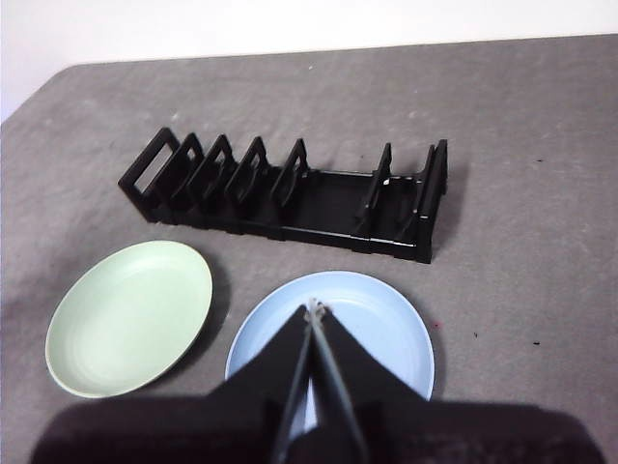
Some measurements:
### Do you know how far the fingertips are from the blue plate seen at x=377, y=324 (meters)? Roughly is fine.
I estimate 0.33 m.

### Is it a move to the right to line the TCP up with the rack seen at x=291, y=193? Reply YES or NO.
NO.

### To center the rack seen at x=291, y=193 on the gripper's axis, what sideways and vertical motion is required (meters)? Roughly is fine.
In the gripper's frame, pointing the fingers straight at the rack seen at x=291, y=193 calls for a shift of 0.03 m to the left and 0.09 m down.

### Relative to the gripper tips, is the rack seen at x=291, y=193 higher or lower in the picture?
The rack seen at x=291, y=193 is higher in the picture.

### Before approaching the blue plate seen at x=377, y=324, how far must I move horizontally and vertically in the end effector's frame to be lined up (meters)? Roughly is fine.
Move 0.06 m to the right and 0.18 m down.

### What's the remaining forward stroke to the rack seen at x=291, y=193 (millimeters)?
Approximately 427 mm.

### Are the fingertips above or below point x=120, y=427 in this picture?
In the picture, the fingertips are above point x=120, y=427.

